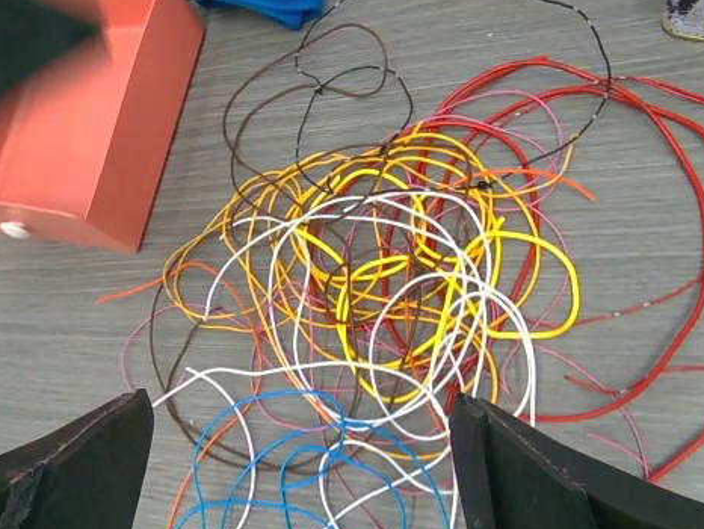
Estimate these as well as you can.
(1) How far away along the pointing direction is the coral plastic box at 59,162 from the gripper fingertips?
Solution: 13.4 in along the approach axis.
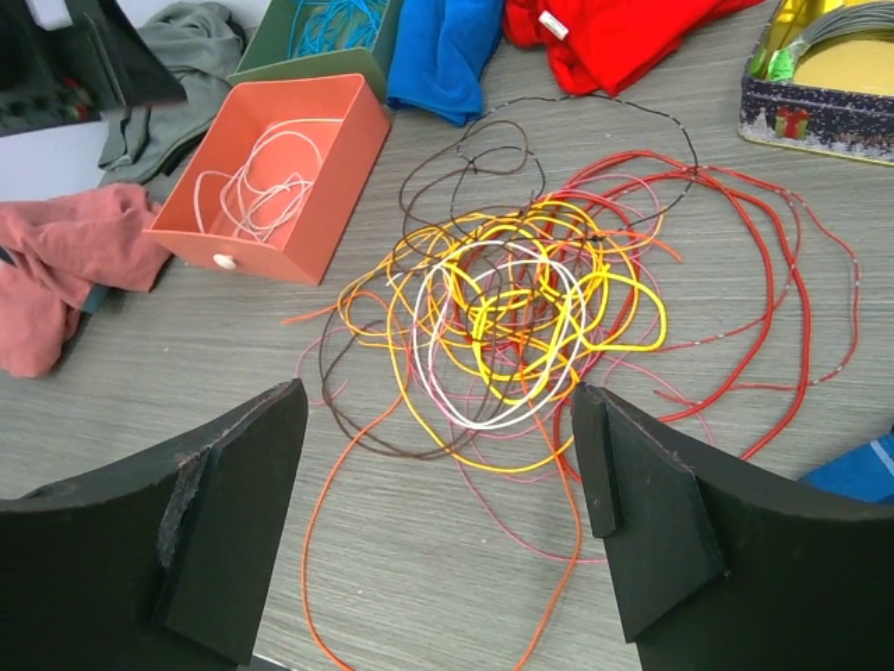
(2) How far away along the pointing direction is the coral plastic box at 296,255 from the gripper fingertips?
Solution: 10.5 in along the approach axis.
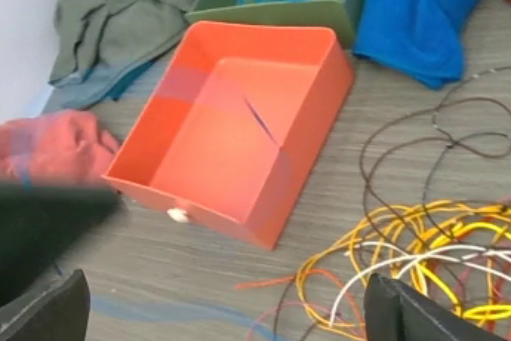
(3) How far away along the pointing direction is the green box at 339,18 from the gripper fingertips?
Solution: 15.8 in along the approach axis.
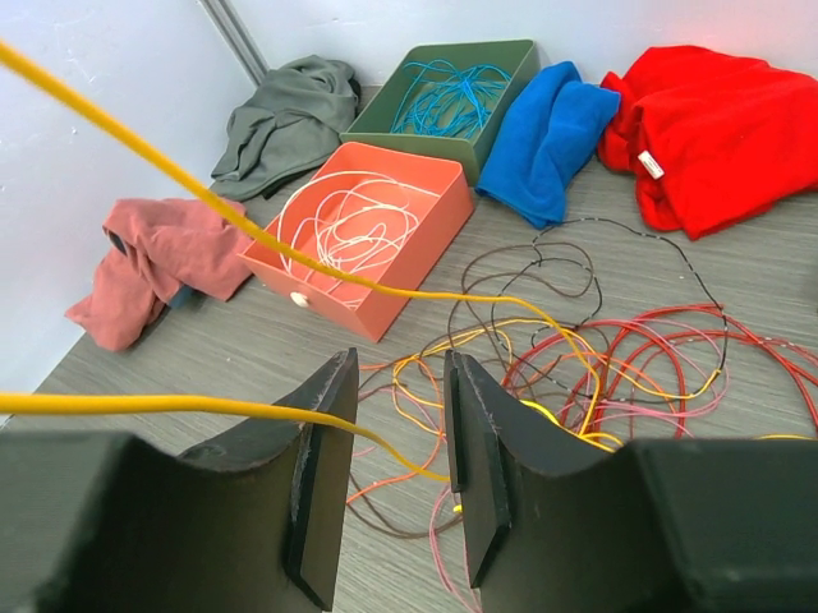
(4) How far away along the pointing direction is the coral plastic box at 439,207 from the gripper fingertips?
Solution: 12.2 in along the approach axis.
